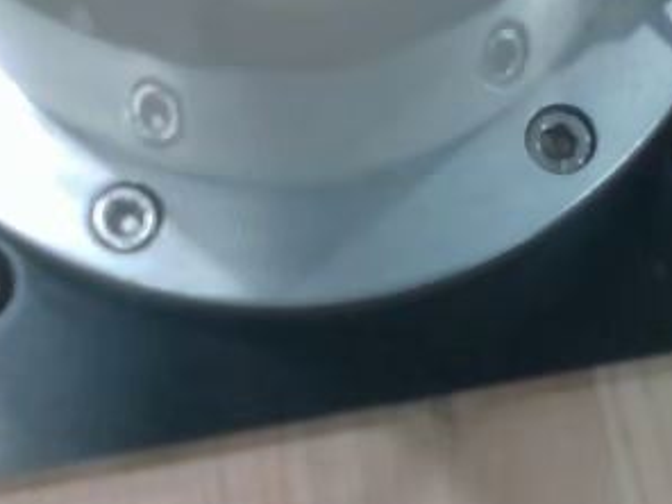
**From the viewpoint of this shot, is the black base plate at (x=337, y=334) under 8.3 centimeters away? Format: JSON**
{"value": false}

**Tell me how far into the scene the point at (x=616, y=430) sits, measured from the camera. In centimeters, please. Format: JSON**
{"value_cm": 17.8}

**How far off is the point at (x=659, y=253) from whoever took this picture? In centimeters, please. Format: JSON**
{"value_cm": 17.8}

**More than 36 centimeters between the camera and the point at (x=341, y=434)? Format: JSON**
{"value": false}

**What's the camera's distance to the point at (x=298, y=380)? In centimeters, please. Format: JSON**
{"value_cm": 17.4}

